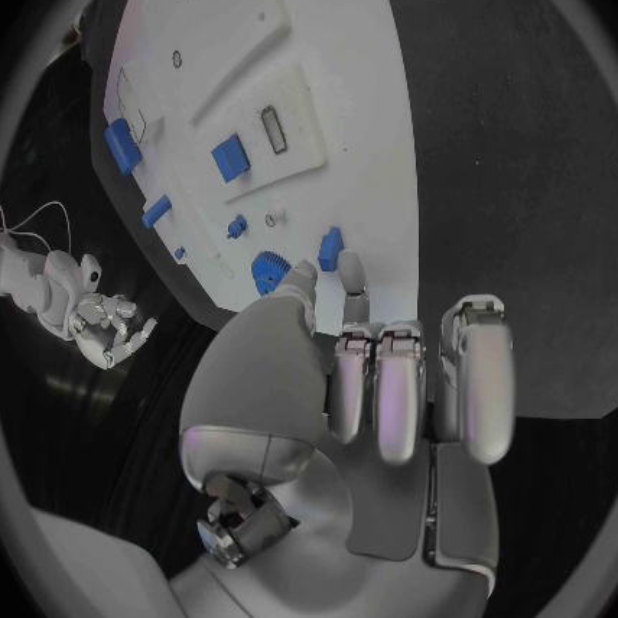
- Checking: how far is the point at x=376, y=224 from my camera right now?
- 12.1 centimetres
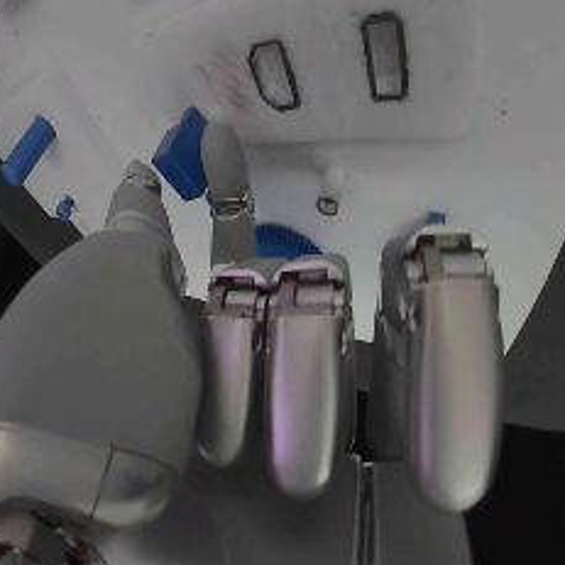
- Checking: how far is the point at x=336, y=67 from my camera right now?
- 9.5 centimetres
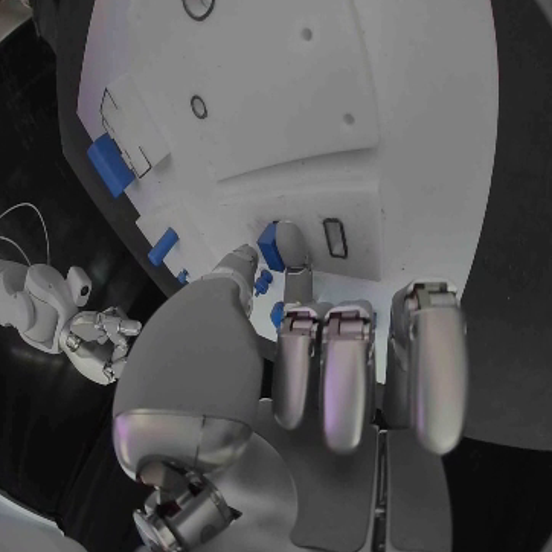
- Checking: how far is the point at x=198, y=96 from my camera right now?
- 9.4 centimetres
